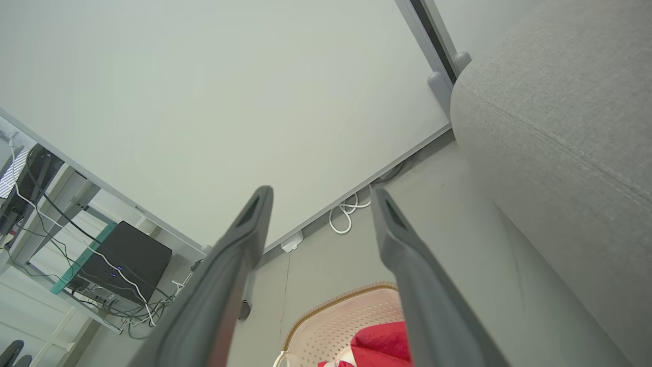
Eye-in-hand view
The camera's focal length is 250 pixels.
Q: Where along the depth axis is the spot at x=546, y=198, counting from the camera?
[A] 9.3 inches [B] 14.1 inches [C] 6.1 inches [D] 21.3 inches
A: A
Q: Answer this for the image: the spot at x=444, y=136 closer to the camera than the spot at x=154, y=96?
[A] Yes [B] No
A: B
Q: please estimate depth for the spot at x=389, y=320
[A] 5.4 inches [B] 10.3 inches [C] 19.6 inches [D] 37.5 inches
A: C
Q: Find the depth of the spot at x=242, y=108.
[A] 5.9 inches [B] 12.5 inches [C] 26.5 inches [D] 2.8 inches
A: C
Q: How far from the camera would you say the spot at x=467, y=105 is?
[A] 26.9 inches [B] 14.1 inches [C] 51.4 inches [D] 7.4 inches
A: B
